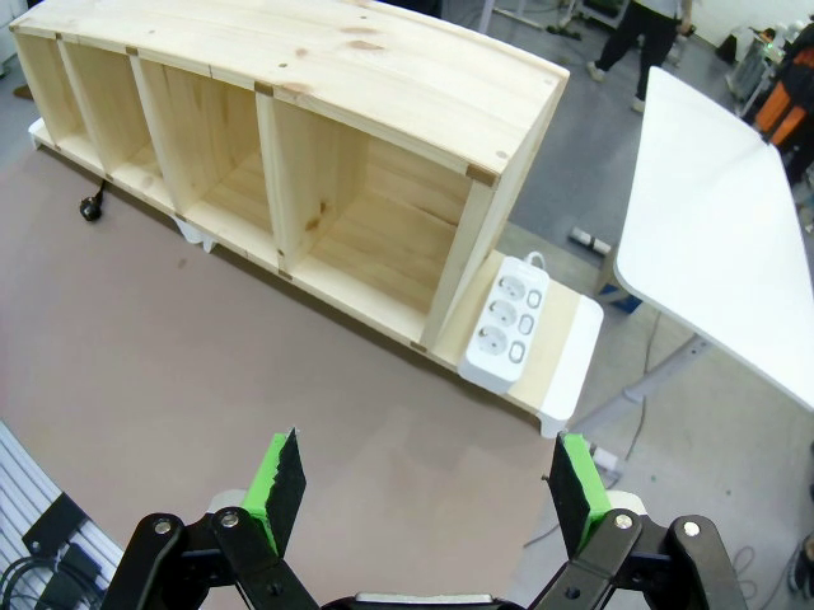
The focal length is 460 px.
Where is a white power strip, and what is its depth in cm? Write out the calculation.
Position in the image: (492, 362)
Endpoints: (481, 314), (534, 336)
Size in pixels = sqrt((534 - 481)^2 + (336 - 314)^2) = 57 px
Physical size ≈ 6.9 cm
Depth = focal length * physical size / size in pixels = 460 * 6.9 / 57 = 55.7 cm
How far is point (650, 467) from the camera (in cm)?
154.3
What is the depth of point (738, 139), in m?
1.209
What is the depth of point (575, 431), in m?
1.406
